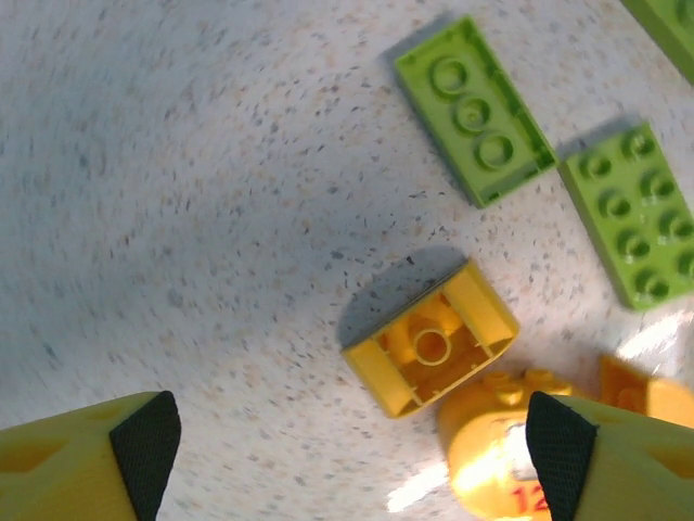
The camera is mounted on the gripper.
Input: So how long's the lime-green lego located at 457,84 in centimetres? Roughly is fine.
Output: 6
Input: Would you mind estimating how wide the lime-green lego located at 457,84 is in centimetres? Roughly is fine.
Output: 3
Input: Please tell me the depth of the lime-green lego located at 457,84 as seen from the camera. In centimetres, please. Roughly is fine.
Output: 16
